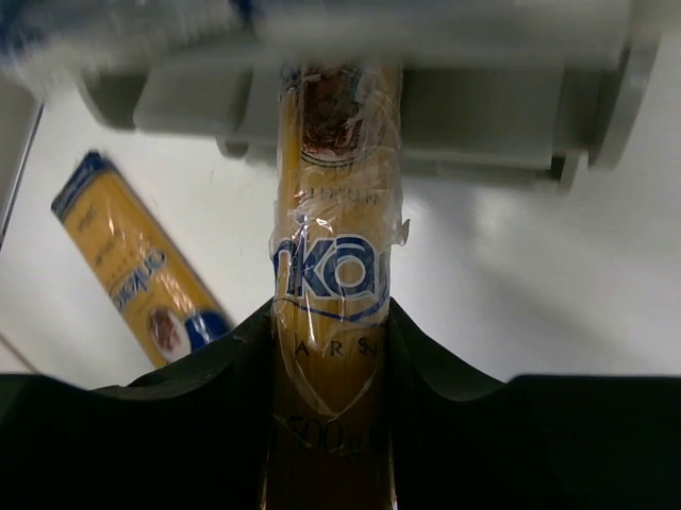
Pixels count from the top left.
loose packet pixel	(133, 265)
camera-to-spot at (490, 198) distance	272 mm.
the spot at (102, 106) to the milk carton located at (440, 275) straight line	Not in the image.
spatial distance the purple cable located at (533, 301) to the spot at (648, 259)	Can't see any purple cable.
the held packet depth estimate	111 mm.
